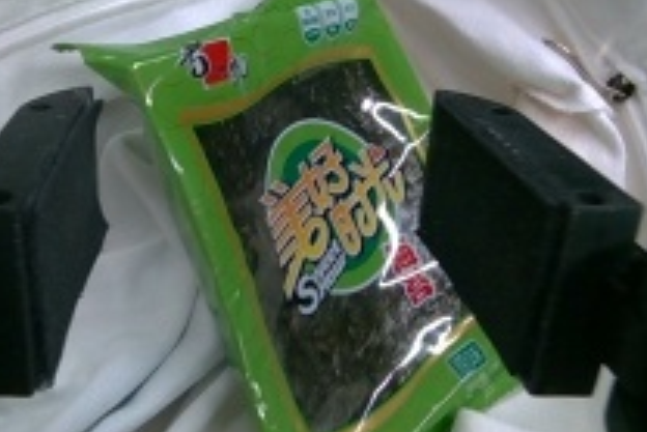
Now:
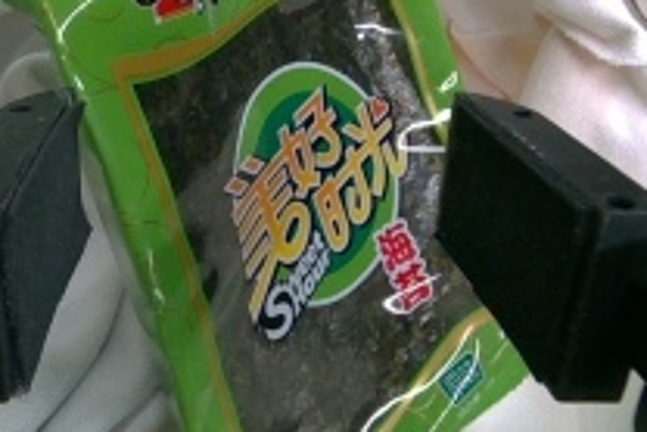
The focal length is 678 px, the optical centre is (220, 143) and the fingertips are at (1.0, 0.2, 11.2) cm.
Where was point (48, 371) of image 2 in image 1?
[138, 351]
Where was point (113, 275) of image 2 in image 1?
[188, 276]
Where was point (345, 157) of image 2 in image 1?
[352, 187]
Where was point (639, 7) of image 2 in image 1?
[586, 70]
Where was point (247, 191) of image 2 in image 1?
[276, 204]
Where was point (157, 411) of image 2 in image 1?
[226, 381]
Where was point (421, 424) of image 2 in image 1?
[436, 393]
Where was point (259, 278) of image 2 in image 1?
[290, 267]
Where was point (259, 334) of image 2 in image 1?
[293, 308]
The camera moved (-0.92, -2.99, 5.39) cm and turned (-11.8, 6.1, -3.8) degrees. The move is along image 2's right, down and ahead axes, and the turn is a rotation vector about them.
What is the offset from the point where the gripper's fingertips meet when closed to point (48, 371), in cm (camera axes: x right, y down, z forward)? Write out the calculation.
Match in image 1: (138, 351)
Lens distortion: small
Corrected for the turn = (138, 351) rotated by (11.8, -6.1, 3.8) degrees = (59, 200)
Parallax in y = 200 - 371 = -171 px
Pixels from centre = 200 - 143 = 57 px
Depth = (focal length * move down - pixels from centre * move ahead) / parallax = (678 * (-2.99) - 57 * 5.39) / (-171) = (-2027.22 - 307.23) / (-171) = -2334.45 / (-171) = 13.7 cm
Right of the camera = (x - centre x) * depth / focal length = (48 - 220) * 13.7 / 678 = -3.5 cm
Down from the camera = (y - centre y) * depth / focal length = (371 - 143) * 13.7 / 678 = 4.6 cm
From the fingertips = (right, down, depth) - fingertips = (-3.5, 4.6, 13.7) - (1.0, 0.2, 11.2) = (-4.5, 4.4, 2.5) cm
Between the fingers? no
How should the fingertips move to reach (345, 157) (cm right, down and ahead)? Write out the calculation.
Match in image 1: (352, 187)
Lens distortion: small
Corrected for the turn = (352, 187) rotated by (11.8, -6.1, 3.8) degrees = (280, 53)
Parallax in y = 53 - 157 = -104 px
Pixels from centre = 53 - 143 = -90 px
Depth = (focal length * move down - pixels from centre * move ahead) / parallax = (678 * (-2.99) - (-90) * 5.39) / (-104) = (-2027.22 - (-485.1)) / (-104) = -1542.12 / (-104) = 14.8 cm
Right of the camera = (x - centre x) * depth / focal length = (345 - 220) * 14.8 / 678 = 2.7 cm
Down from the camera = (y - centre y) * depth / focal length = (157 - 143) * 14.8 / 678 = 0.3 cm
From the fingertips = (right, down, depth) - fingertips = (2.7, 0.3, 14.8) - (1.0, 0.2, 11.2) = (1.7, 0.1, 3.6) cm
Between the fingers? no
